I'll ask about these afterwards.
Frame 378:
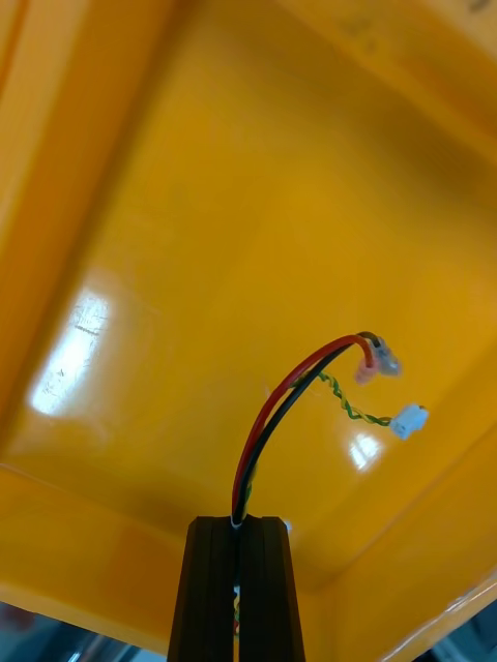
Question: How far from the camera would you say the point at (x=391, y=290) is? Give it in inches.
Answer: About 9in.

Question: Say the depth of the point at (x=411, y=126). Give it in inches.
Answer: About 7in.

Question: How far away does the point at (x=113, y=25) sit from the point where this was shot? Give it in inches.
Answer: About 5in.

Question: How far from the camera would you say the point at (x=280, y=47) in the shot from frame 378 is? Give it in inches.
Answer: About 7in.

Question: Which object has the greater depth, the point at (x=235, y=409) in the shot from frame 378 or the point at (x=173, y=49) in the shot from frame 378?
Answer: The point at (x=235, y=409) in the shot from frame 378.

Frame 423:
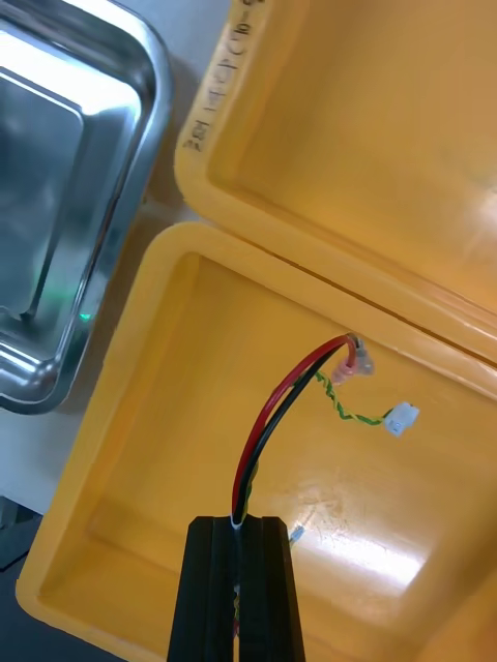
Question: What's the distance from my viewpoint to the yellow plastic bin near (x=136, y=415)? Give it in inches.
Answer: About 12in.

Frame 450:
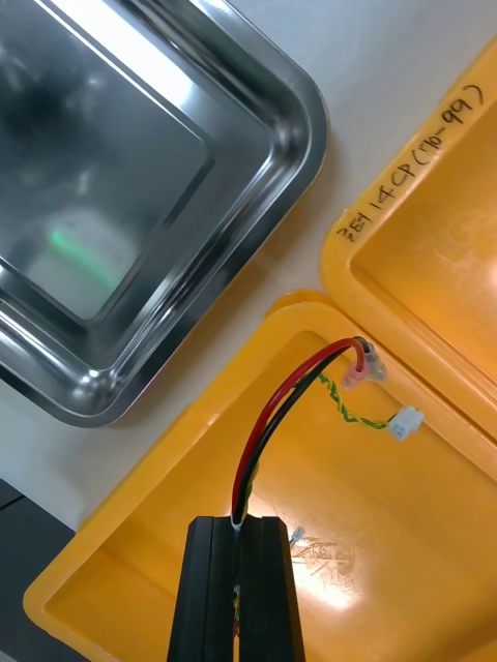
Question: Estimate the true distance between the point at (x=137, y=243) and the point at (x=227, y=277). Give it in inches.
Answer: About 3in.

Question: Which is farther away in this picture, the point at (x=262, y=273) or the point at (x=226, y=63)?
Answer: The point at (x=262, y=273).

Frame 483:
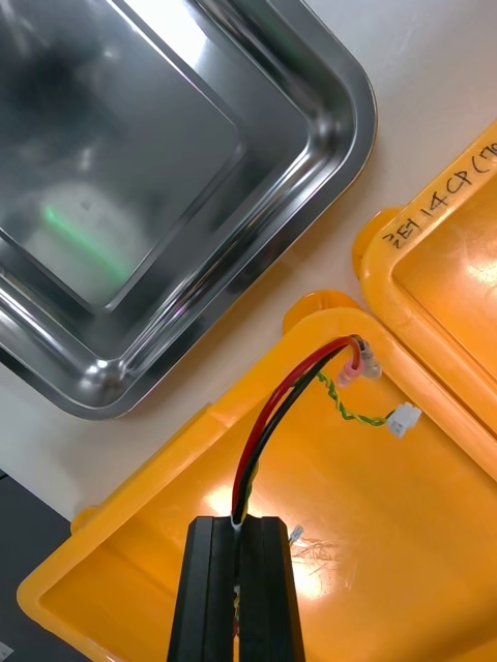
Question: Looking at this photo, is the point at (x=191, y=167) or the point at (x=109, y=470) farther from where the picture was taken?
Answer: The point at (x=109, y=470).

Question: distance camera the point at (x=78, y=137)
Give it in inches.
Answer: About 9in.

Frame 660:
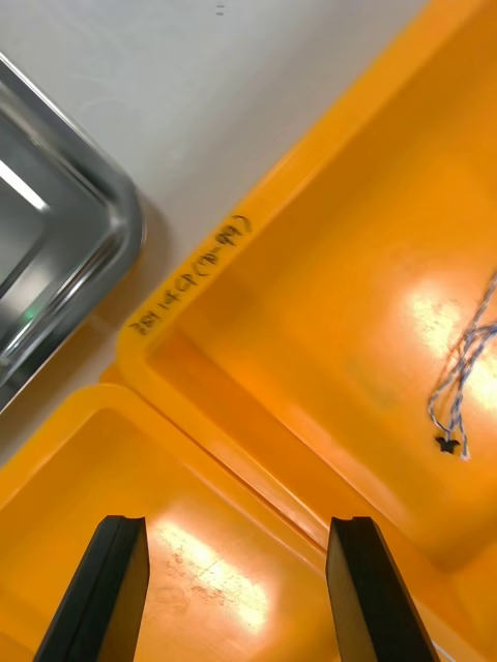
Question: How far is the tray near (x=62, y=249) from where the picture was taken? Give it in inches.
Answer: About 10in.

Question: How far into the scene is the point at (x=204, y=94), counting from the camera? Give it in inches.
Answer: About 9in.

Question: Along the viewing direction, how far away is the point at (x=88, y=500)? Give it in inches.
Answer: About 12in.

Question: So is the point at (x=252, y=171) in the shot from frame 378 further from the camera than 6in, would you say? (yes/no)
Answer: Yes.

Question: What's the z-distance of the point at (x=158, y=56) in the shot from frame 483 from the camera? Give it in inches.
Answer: About 9in.

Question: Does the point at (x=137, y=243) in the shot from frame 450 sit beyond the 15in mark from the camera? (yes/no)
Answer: No.

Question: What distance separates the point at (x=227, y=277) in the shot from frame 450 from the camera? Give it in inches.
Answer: About 9in.

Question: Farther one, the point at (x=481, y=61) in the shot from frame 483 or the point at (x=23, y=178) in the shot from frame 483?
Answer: The point at (x=23, y=178) in the shot from frame 483.

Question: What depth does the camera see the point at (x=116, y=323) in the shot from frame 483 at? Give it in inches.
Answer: About 11in.

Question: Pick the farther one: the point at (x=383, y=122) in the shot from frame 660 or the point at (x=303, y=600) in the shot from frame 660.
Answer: The point at (x=303, y=600) in the shot from frame 660.

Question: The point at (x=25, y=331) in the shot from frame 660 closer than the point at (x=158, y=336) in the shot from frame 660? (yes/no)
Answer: No.

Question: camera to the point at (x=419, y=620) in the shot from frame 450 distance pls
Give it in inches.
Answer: About 13in.

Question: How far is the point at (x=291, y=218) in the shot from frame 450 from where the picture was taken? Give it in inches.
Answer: About 10in.

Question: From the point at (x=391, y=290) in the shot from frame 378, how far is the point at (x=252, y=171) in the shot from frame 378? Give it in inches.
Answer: About 4in.

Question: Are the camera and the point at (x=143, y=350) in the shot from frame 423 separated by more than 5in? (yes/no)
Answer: Yes.

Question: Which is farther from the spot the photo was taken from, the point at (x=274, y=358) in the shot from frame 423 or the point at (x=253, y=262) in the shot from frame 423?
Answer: The point at (x=274, y=358) in the shot from frame 423.

